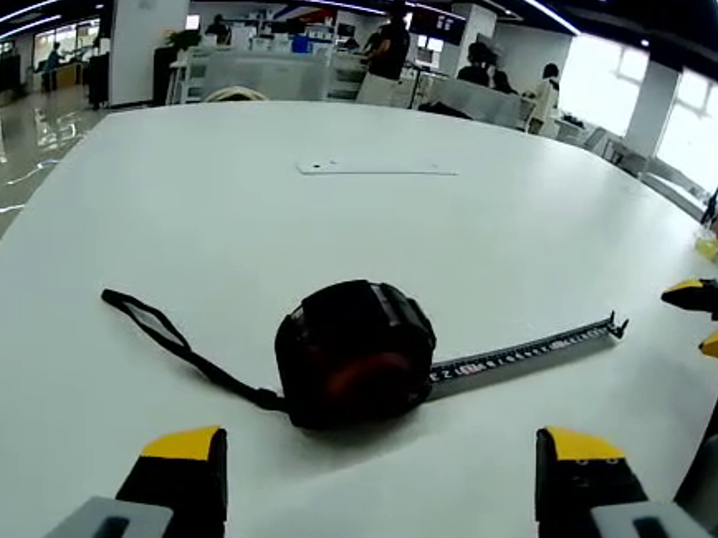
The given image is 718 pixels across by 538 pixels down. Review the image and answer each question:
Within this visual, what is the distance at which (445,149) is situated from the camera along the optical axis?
0.754 m

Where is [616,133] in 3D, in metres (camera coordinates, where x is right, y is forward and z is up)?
(4.198, 4.327, 2.326)

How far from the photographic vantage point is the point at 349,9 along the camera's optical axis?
5.786 m

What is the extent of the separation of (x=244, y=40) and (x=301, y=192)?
16.455ft

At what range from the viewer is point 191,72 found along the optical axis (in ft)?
8.113

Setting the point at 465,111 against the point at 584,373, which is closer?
the point at 584,373

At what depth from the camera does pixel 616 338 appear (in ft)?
0.979

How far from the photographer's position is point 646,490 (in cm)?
15.4

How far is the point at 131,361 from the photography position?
20.2 centimetres

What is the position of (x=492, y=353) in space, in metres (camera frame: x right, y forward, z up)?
(0.102, 0.252, -0.066)

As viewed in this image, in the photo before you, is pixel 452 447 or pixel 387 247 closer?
pixel 452 447

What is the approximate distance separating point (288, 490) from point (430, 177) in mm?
520

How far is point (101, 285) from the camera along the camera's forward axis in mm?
252

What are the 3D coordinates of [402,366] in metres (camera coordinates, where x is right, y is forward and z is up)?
(0.022, 0.174, -0.050)

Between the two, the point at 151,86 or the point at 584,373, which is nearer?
the point at 584,373

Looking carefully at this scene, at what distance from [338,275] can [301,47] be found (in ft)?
17.998

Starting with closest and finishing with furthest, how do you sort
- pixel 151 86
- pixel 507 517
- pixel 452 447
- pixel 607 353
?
pixel 507 517
pixel 452 447
pixel 607 353
pixel 151 86

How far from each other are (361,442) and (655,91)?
6.496m

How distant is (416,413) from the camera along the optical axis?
211 millimetres

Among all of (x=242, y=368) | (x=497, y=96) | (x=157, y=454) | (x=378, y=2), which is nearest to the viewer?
(x=157, y=454)

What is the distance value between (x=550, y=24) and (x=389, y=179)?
722.9 cm

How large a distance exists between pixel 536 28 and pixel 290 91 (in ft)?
23.023

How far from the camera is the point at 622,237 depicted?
560 millimetres
